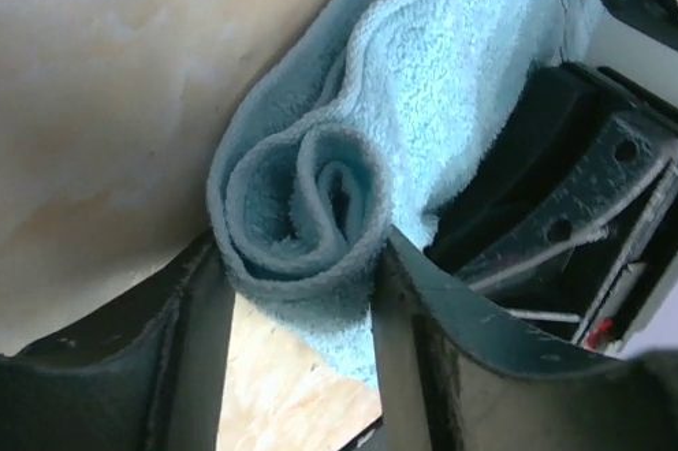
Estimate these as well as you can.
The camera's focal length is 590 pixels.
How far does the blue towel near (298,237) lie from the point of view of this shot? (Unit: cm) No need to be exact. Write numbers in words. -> thirteen centimetres
